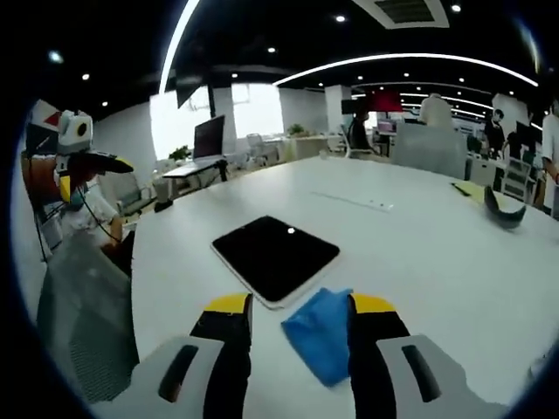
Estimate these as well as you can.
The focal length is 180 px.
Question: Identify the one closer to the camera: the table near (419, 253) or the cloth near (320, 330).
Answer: The cloth

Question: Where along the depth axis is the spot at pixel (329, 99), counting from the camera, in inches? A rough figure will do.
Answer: 208 in

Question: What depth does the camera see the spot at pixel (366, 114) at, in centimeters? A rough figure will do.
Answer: 200 cm

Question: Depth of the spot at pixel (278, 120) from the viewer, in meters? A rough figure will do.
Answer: 5.21 m

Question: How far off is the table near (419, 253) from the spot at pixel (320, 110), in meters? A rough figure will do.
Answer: 7.01 m

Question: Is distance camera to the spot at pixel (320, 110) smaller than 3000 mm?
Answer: No

